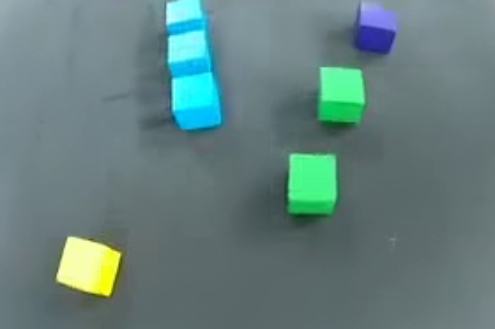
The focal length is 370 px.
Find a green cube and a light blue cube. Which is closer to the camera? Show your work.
Green cube: pixel (313, 183), depth ≈ 22.6 cm
Light blue cube: pixel (184, 13), depth ≈ 27.6 cm
Comparison: 22.6 < 27.6
Answer: green cube
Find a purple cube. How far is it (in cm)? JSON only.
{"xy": [377, 23], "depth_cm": 25.2}
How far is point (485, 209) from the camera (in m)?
0.23
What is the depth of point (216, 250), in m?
0.25
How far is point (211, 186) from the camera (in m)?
0.27
